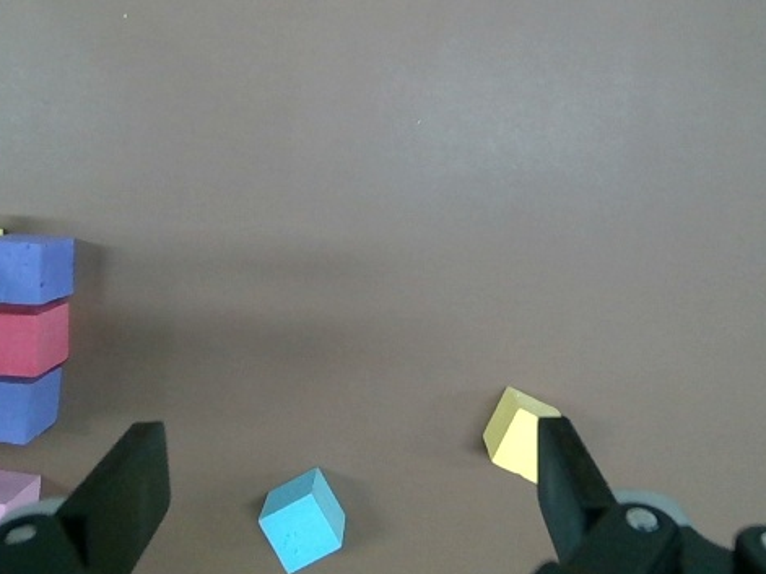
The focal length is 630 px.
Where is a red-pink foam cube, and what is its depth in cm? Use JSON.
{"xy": [18, 340], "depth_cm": 58.8}
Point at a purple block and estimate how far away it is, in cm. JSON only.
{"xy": [25, 269], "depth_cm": 58.4}
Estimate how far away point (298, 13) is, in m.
0.633
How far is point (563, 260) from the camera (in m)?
0.641
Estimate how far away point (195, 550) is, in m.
0.659
